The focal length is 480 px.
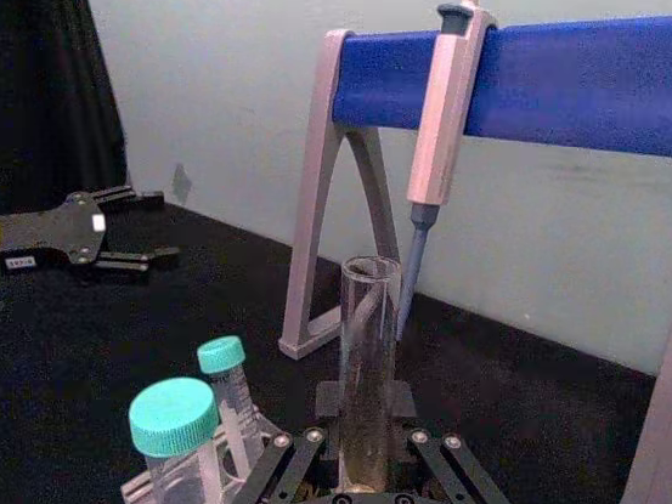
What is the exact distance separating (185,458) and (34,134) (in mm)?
891

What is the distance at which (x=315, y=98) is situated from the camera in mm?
385

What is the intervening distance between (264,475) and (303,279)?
293mm

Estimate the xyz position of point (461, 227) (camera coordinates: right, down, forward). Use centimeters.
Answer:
(12.5, -2.4, 47.6)

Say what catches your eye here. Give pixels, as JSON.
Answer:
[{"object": "glass tube", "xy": [370, 354]}]

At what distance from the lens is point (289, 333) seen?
0.430m

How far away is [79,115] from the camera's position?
0.877 m

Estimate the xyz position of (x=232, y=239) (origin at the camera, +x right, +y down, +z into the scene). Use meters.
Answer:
(-0.151, -0.018, 0.703)

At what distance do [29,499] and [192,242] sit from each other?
43.5 centimetres

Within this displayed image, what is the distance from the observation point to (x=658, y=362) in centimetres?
39.1

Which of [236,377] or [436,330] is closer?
[236,377]

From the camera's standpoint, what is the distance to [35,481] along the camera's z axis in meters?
0.311

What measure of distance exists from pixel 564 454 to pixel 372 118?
27.1 cm

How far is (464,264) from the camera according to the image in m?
0.486

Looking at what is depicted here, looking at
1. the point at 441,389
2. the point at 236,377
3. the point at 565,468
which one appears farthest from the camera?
the point at 441,389

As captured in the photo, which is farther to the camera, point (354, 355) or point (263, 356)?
point (263, 356)

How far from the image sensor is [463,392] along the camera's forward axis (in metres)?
0.380

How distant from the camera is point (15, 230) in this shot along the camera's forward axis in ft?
1.167
